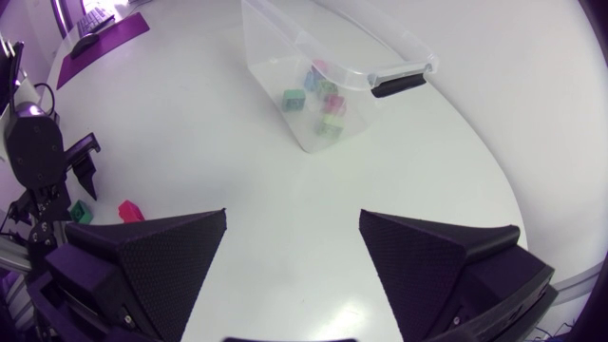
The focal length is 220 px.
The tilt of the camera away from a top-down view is 28 deg.
